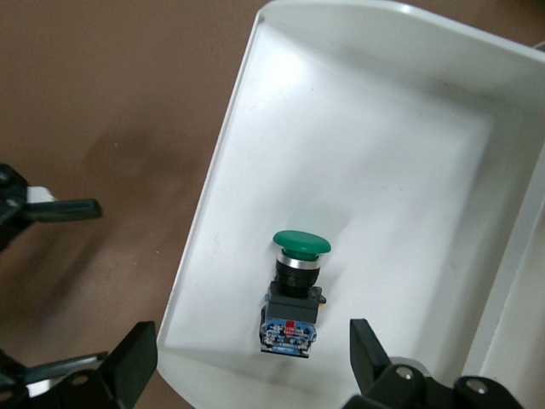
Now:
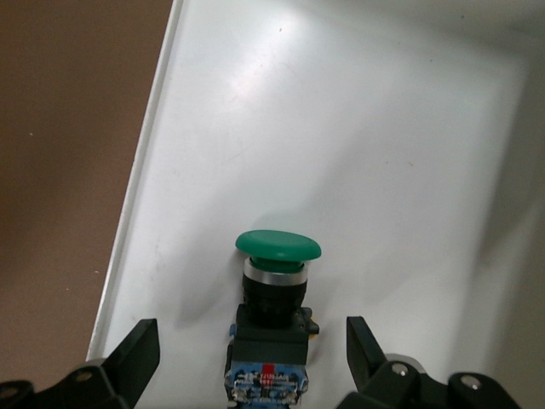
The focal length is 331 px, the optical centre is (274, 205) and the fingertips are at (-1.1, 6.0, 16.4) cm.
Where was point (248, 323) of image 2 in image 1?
[278, 293]
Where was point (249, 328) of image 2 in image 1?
[279, 296]
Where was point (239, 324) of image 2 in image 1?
[272, 293]
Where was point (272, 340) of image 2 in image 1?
[294, 305]
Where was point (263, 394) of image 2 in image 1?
[285, 340]
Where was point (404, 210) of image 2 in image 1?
[394, 222]
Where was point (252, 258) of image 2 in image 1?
[283, 249]
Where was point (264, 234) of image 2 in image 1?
[292, 233]
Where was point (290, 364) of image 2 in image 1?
[305, 322]
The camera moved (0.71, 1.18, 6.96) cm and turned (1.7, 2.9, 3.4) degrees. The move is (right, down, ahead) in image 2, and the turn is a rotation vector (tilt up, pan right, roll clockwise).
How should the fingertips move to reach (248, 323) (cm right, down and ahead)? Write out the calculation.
Same point in image 1: (278, 293)
Lens distortion: small
Corrected for the turn = (278, 293) rotated by (-1.7, -2.9, -3.4) degrees = (267, 304)
Parallax in x = 267 − 248 = 19 px
Pixels from centre = 267 − 274 = -7 px
Depth = (focal length × move right − pixels from centre × move ahead) ÷ parallax = (331 × 0.71 − (-7) × 6.96) ÷ 19 = (235.01 − (-48.72)) ÷ 19 = 283.73 ÷ 19 = 14.9 cm
Right of the camera = (x − centre x) × depth ÷ focal length = (248 − 274) × 14.9 ÷ 331 = -1.2 cm
Down from the camera = (y − centre y) × depth ÷ focal length = (323 − 205) × 14.9 ÷ 331 = 5.3 cm
From the fingertips = (right, down, depth) − fingertips = (-1.2, 5.3, 14.9) − (-1.1, 6.0, 16.4) = (-0.1, -0.7, -1.5) cm
Between the fingers? yes
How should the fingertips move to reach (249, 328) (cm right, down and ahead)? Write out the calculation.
Same point in image 1: (279, 296)
Lens distortion: small
Corrected for the turn = (279, 296) rotated by (-1.7, -2.9, -3.4) degrees = (268, 307)
Parallax in y = 307 − 328 = -21 px
Pixels from centre = 307 − 205 = 102 px
Depth = (focal length × move down − pixels from centre × move ahead) ÷ parallax = (331 × 1.18 − 102 × 6.96) ÷ (-21) = (390.58 − 709.92) ÷ (-21) = -319.34 ÷ (-21) = 15.2 cm
Right of the camera = (x − centre x) × depth ÷ focal length = (249 − 274) × 15.2 ÷ 331 = -1.1 cm
Down from the camera = (y − centre y) × depth ÷ focal length = (328 − 205) × 15.2 ÷ 331 = 5.6 cm
From the fingertips = (right, down, depth) − fingertips = (-1.1, 5.6, 15.2) − (-1.1, 6.0, 16.4) = (0.0, -0.4, -1.2) cm
Between the fingers? yes
